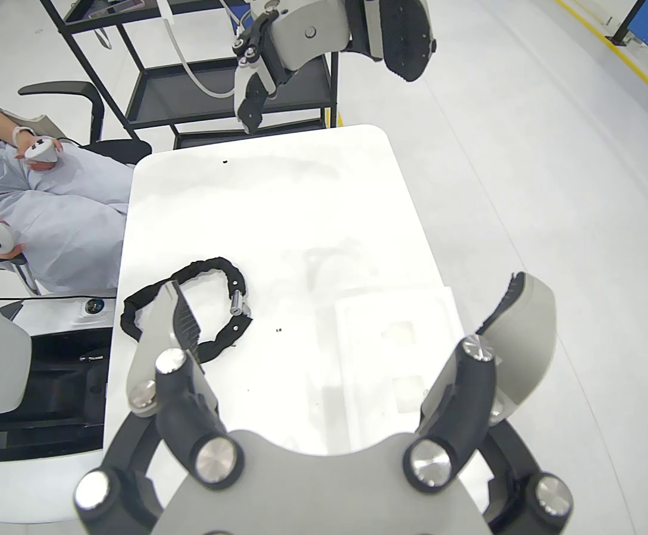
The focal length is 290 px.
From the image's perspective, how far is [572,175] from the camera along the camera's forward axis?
4.538ft

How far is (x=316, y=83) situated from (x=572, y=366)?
4.828 ft

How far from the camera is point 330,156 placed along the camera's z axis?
64.6cm

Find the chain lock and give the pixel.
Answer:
[204, 270]

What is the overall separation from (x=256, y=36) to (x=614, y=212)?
1.873 meters

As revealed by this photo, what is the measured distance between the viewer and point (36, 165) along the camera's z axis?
66.3 centimetres

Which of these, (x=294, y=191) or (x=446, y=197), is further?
(x=446, y=197)

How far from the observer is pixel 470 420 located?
64 millimetres

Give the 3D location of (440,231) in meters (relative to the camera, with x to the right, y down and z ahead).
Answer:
(0.516, -0.158, 1.246)

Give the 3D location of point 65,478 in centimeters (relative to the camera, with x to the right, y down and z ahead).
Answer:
(-60.6, 49.4, 62.1)

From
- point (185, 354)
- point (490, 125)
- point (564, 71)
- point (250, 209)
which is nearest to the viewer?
point (185, 354)

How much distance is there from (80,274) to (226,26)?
2230 millimetres

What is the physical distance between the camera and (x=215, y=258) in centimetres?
52.3

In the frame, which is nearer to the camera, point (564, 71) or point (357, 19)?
point (357, 19)

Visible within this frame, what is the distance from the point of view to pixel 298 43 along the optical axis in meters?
0.205

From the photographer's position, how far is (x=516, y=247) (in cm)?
120.9

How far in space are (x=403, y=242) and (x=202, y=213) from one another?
0.412 metres

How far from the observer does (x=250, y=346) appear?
484 millimetres

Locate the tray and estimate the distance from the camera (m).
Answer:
(379, 313), 0.463 m
